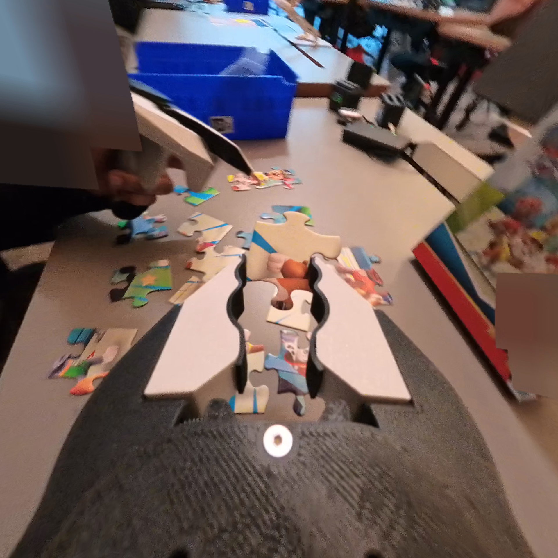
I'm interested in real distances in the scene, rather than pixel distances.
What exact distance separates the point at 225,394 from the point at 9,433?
0.718ft

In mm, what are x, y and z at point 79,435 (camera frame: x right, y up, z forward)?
(-46, -36, 54)

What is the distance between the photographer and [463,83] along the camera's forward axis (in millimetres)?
1772

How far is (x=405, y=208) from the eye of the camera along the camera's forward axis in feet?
1.242

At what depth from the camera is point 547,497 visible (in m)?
0.174

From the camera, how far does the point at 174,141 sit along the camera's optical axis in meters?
0.157

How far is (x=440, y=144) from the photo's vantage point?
532 millimetres

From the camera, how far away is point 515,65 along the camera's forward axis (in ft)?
0.838

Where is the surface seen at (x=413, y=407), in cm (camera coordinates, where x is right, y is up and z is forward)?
(3.4, -3.3, 6.0)

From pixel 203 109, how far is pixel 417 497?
0.522 m

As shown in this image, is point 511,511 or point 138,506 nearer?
point 138,506

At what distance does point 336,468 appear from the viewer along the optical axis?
0.151ft

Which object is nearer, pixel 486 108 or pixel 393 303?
pixel 393 303

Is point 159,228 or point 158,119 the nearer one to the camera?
point 158,119

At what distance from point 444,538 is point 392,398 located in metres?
0.026

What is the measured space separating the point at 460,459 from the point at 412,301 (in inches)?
9.77

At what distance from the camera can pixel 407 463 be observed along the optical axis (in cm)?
4.7
